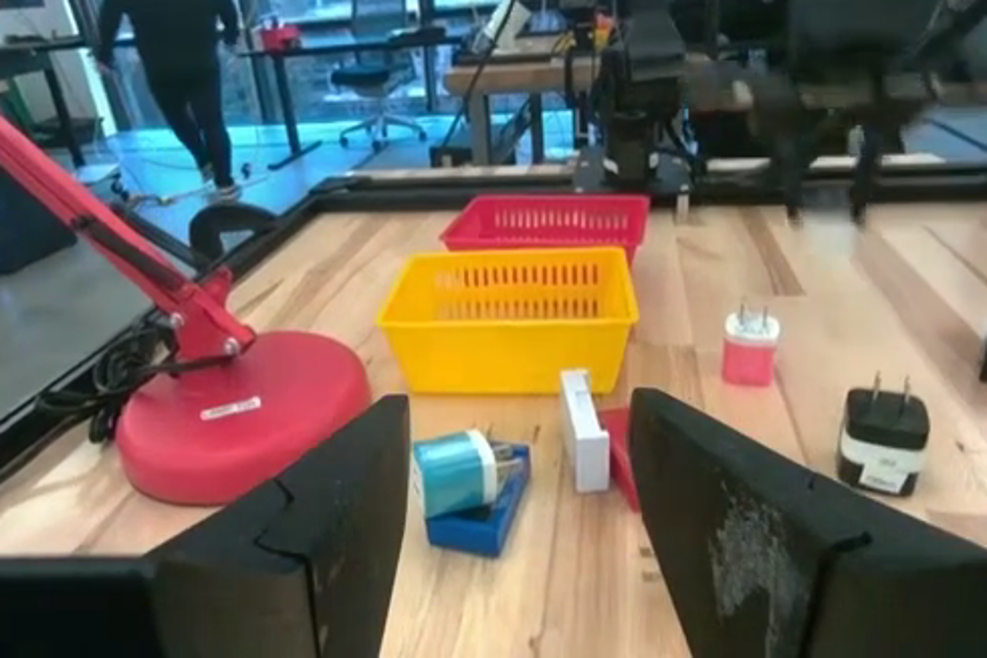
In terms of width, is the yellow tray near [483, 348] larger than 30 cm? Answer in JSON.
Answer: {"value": false}
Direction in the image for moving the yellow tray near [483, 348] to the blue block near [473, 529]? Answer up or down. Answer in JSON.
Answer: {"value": "down"}
